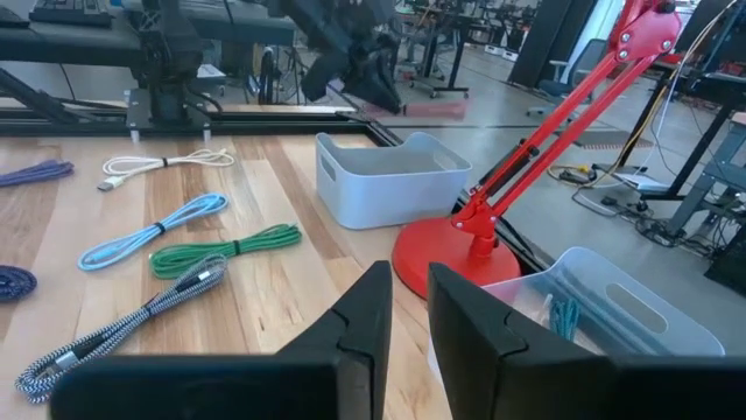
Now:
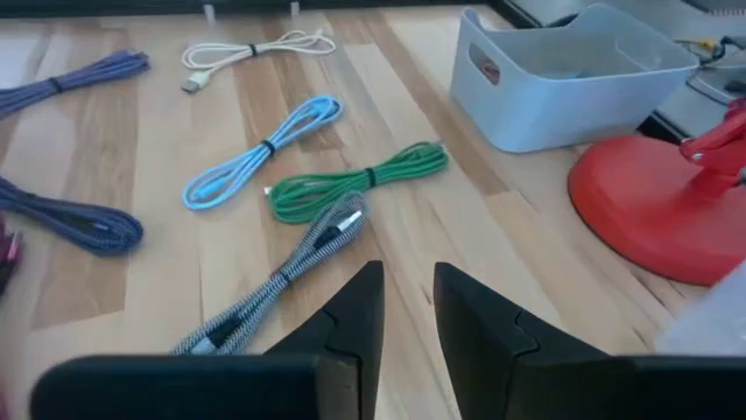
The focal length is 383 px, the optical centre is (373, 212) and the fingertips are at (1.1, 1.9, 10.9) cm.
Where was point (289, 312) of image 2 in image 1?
[147, 335]
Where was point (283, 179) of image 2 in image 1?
[164, 247]
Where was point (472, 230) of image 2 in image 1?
[309, 282]
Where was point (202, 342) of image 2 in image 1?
[67, 354]
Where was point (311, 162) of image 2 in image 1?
[194, 238]
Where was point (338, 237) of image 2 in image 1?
[198, 284]
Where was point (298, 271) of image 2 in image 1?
[160, 306]
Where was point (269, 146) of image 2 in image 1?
[160, 226]
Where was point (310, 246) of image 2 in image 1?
[173, 290]
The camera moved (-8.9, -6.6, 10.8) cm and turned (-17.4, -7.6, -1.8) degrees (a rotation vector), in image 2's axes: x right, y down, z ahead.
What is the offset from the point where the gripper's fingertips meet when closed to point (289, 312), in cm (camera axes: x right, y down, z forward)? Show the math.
Match in image 1: (147, 335)
Lens distortion: small
Corrected for the turn = (147, 335) rotated by (17.4, 7.6, 1.8) degrees = (217, 205)
Disparity in y = 205 - 312 = -107 px
Pixels from centre = 205 - 212 = -7 px
Depth = (focal length * move down - pixels from centre * move ahead) / disparity = (383 * (-6.6) - (-7) * 10.8) / (-107) = (-2527.8 - (-75.6)) / (-107) = -2452.2 / (-107) = 22.9 cm
Right of the camera = (x - centre x) * depth / focal length = (289 - 373) * 22.9 / 383 = -5.0 cm
Down from the camera = (y - centre y) * depth / focal length = (312 - 212) * 22.9 / 383 = 6.0 cm
From the fingertips = (right, down, depth) - fingertips = (-5.0, 6.0, 22.9) - (1.1, 1.9, 10.9) = (-6.1, 4.1, 12.0) cm
Between the fingers? no
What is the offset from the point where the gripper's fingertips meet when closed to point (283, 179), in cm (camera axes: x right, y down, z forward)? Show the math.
Match in image 1: (164, 247)
Lens distortion: small
Corrected for the turn = (164, 247) rotated by (17.4, 7.6, 1.8) degrees = (223, 125)
Disparity in x = 223 - 283 = -60 px
Pixels from centre = 223 - 373 = -150 px
Depth = (focal length * move right - pixels from centre * move ahead) / disparity = (383 * (-8.9) - (-150) * 10.8) / (-60) = (-3408.7 - (-1620)) / (-60) = -1788.7 / (-60) = 29.8 cm
Right of the camera = (x - centre x) * depth / focal length = (283 - 373) * 29.8 / 383 = -7.0 cm
Down from the camera = (y - centre y) * depth / focal length = (179 - 212) * 29.8 / 383 = -2.6 cm
From the fingertips = (right, down, depth) - fingertips = (-7.0, -2.6, 29.8) - (1.1, 1.9, 10.9) = (-8.1, -4.5, 18.9) cm
Between the fingers? no
